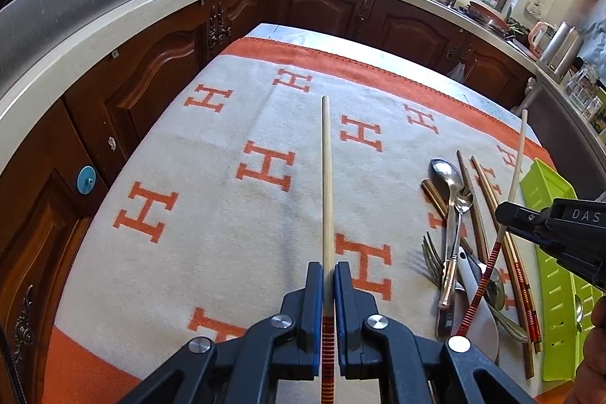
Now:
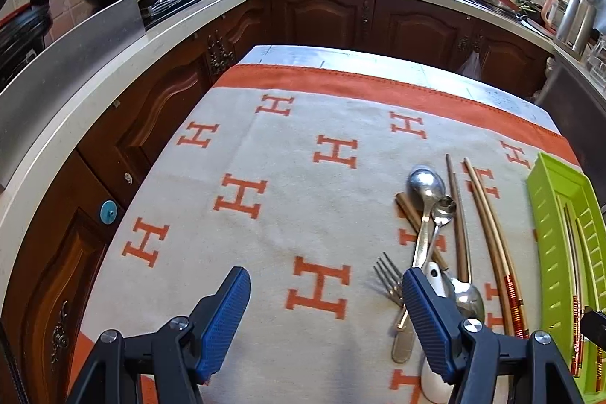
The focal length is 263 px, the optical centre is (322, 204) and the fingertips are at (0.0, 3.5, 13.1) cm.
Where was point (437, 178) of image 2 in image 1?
[455, 170]
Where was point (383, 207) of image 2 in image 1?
[412, 191]
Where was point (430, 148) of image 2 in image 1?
[444, 143]
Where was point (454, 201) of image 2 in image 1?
[471, 193]
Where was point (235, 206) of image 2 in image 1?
[262, 176]
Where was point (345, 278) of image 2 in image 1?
[386, 258]
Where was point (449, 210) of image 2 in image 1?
[468, 200]
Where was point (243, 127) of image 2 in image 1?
[261, 97]
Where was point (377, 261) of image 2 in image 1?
[418, 242]
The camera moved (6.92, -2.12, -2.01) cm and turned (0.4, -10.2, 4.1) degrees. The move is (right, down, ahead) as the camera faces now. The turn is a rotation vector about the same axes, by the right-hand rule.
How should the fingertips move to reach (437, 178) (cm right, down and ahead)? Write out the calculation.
In image 1: (455, 170)
Lens distortion: too large to triangulate
Depth ~ 25.7 cm
Right of the camera ~ 12.1 cm
Down from the camera ~ -2.8 cm
Offset = (right, down, depth) - fingertips = (12.1, -2.8, 25.7) - (0.0, 3.5, 13.1) = (12.1, -6.3, 12.6) cm
Between the fingers? no
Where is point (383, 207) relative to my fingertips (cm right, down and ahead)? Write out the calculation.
In image 1: (412, 191)
Lens distortion: small
Corrected for the turn = (412, 191) rotated by (-0.4, 10.2, -4.1) degrees = (467, 183)
Parallax in x = 467 - 383 = 84 px
Pixels from centre = 467 - 322 = 145 px
Depth = (focal length * move right - pixels from centre * move ahead) / parallax = (263 * 6.92 - 145 * (-2.01)) / 84 = (1819.96 - (-291.45)) / 84 = 2111.41 / 84 = 25.1 cm
Right of the camera = (x - centre x) * depth / focal length = (383 - 322) * 25.1 / 263 = 5.8 cm
Down from the camera = (y - centre y) * depth / focal length = (207 - 204) * 25.1 / 263 = 0.3 cm
Offset = (right, down, depth) - fingertips = (5.8, 0.3, 25.1) - (0.0, 3.5, 13.1) = (5.8, -3.2, 12.0) cm
Between the fingers? no
